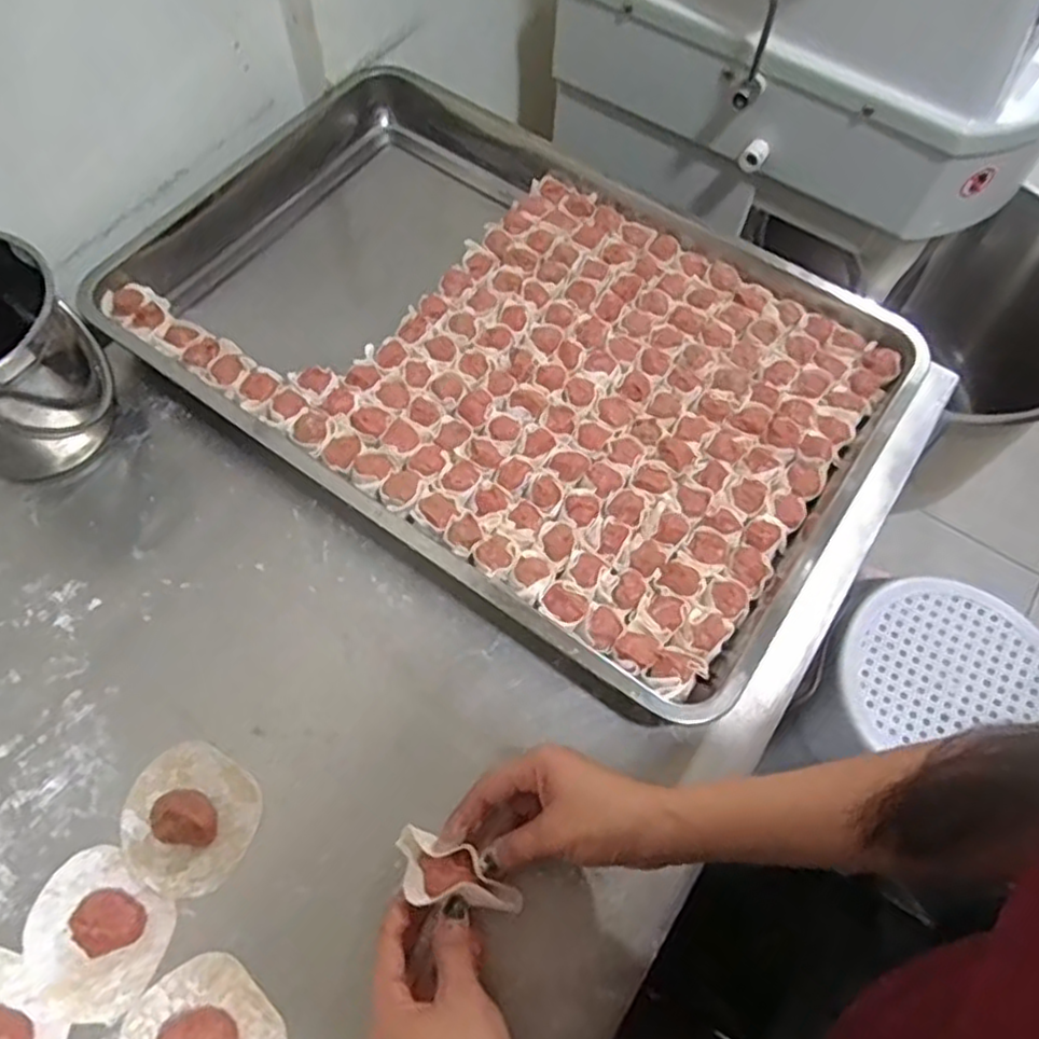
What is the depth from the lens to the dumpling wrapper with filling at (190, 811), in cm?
46.2
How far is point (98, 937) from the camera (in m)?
0.420
